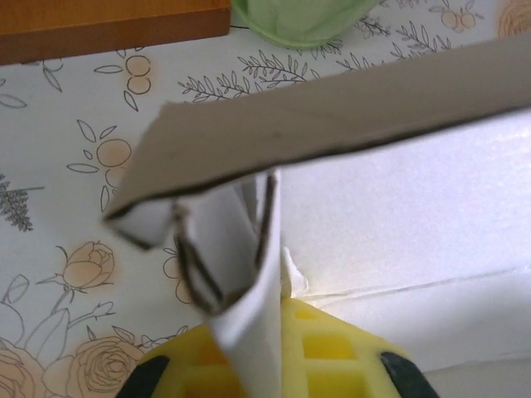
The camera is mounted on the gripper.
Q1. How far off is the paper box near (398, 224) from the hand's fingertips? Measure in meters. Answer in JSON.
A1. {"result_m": 0.066}

